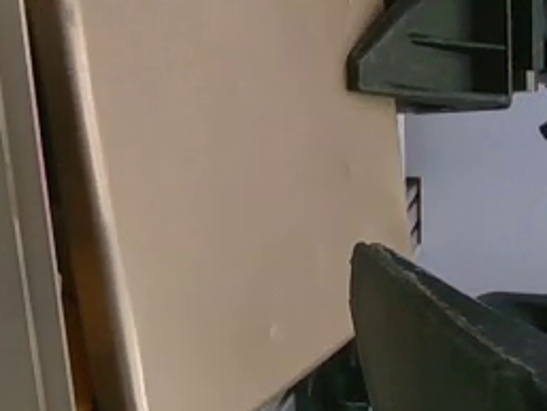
Q1. Which of the spot at (475, 9) and the spot at (156, 341) is at the front, depth-wise?
A1. When the spot at (475, 9) and the spot at (156, 341) are compared by distance to the camera, the closer is the spot at (156, 341).

Q2. Where along the depth axis is the spot at (309, 288), counting from the camera in inches?
A2. The distance between the lens and the spot at (309, 288) is 11.2 in.

Q3. How long would a straight line from the spot at (156, 341) to the spot at (475, 9) be in inches?
A3. The 3D distance between the spot at (156, 341) and the spot at (475, 9) comes to 8.3 in.

Q4. Estimate, in the real 3D scene, the distance from the spot at (309, 288) to the spot at (233, 216). Answer in inches.
A4. The distance separating the spot at (309, 288) and the spot at (233, 216) is roughly 2.0 in.

Q5. Hey, which is nearer the camera, the spot at (58, 28) or the spot at (233, 216)?
A5. In the depth comparison of the spot at (58, 28) and the spot at (233, 216), the closer one is the spot at (58, 28).

Q6. the depth at the spot at (394, 222) in inches?
A6. The depth at the spot at (394, 222) is 13.5 in.

Q7. What is the distance between the camera and the spot at (243, 43) in inches?
A7. The distance from the camera to the spot at (243, 43) is 9.8 in.

